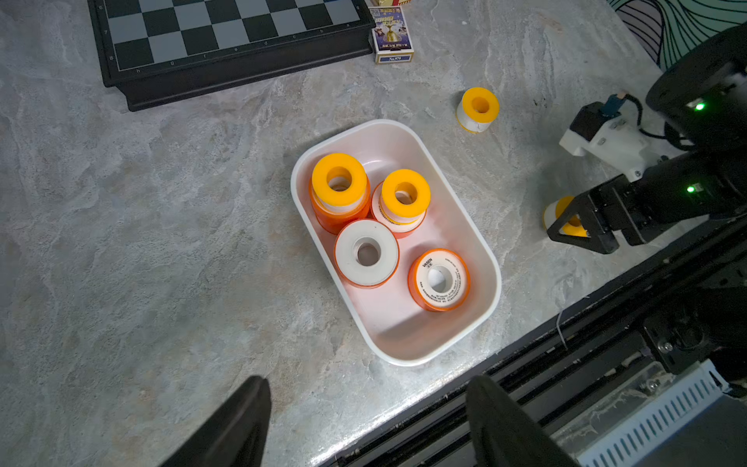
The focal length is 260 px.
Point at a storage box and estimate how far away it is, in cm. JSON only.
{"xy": [392, 46], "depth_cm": 40.4}
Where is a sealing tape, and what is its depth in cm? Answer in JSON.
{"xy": [439, 274], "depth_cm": 33.6}
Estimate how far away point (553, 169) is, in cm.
39.2
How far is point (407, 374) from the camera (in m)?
0.306
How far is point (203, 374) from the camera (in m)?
0.284
